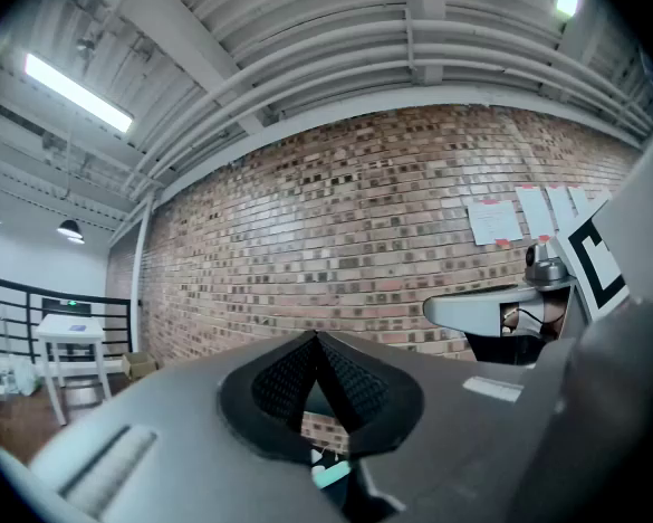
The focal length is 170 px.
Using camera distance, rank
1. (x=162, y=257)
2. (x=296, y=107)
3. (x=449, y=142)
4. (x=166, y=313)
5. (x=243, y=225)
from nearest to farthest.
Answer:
1. (x=449, y=142)
2. (x=243, y=225)
3. (x=296, y=107)
4. (x=166, y=313)
5. (x=162, y=257)

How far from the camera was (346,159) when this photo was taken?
36.19 inches

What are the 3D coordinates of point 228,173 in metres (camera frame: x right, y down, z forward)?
(-0.917, -0.815, 1.321)

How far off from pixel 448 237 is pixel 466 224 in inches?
4.73

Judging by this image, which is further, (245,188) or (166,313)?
(166,313)

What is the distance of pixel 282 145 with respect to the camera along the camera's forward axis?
1120 mm

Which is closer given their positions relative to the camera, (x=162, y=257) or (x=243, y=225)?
(x=243, y=225)

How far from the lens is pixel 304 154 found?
1.034m

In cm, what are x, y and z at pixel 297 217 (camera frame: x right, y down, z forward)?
(-17.1, -26.1, 96.8)

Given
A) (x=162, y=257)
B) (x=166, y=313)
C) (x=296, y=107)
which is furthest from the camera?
(x=162, y=257)

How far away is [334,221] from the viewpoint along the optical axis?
0.885 metres

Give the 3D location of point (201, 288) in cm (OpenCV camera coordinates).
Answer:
(-104.8, 24.4, 122.1)

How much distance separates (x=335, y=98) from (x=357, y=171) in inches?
38.35

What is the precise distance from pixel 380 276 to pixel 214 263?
3.960ft

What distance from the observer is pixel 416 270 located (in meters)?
0.720

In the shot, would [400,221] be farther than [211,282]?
No

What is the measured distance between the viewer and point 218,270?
1.162m

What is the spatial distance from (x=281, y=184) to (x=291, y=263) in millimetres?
551

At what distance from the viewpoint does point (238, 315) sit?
1024 millimetres

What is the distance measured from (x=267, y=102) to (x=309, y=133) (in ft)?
1.449

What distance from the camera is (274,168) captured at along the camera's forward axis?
3.635ft

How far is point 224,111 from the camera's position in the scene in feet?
3.015

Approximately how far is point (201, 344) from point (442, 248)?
5.910 feet
